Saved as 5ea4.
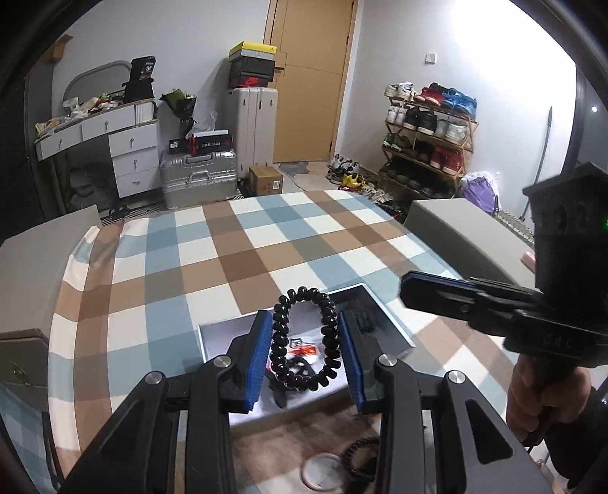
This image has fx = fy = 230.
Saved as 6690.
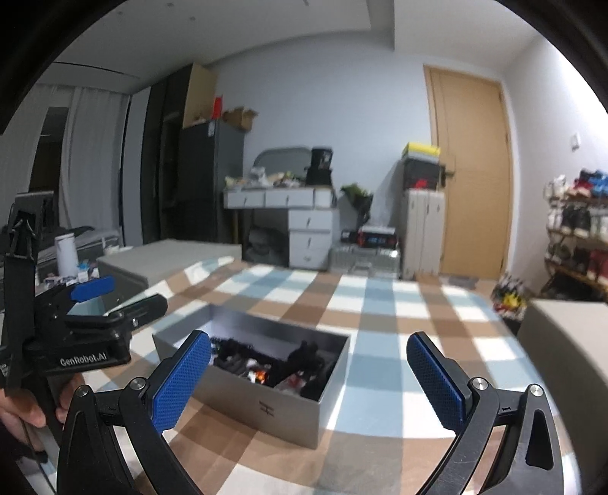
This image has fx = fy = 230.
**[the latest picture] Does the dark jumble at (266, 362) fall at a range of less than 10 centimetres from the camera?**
No.

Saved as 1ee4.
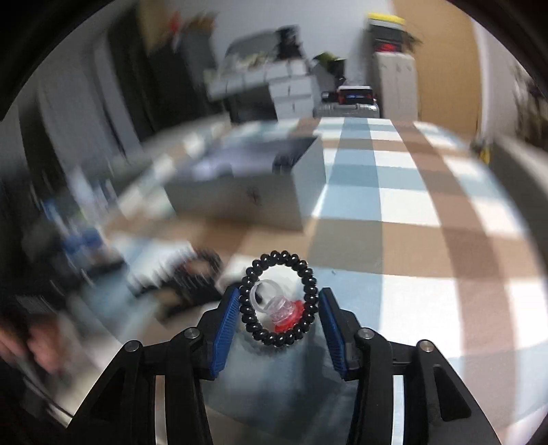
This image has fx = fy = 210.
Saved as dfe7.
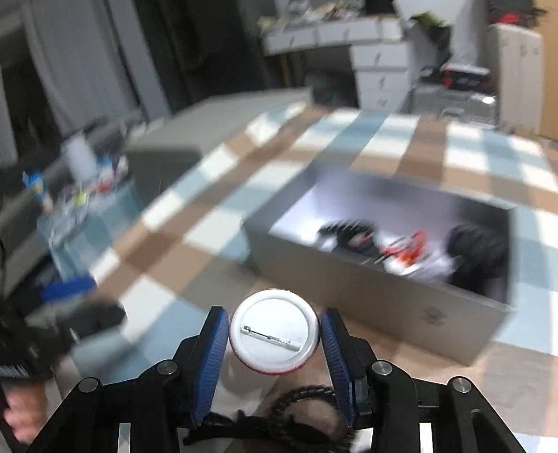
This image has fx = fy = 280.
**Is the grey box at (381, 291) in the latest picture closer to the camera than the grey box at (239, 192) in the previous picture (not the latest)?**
Yes.

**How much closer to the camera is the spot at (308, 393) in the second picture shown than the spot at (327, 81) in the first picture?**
160.7 centimetres.

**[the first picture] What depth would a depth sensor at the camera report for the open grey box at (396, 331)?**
~21.3 centimetres.

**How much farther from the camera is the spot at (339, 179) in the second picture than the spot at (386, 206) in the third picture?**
183.5 centimetres.

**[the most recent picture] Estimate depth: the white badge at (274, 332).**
~11.7 centimetres.

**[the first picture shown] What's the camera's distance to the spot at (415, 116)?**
~118.1 centimetres.

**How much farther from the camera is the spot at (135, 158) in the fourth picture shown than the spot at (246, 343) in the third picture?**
50.7 centimetres.

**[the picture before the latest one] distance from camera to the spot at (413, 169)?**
~24.8 centimetres.

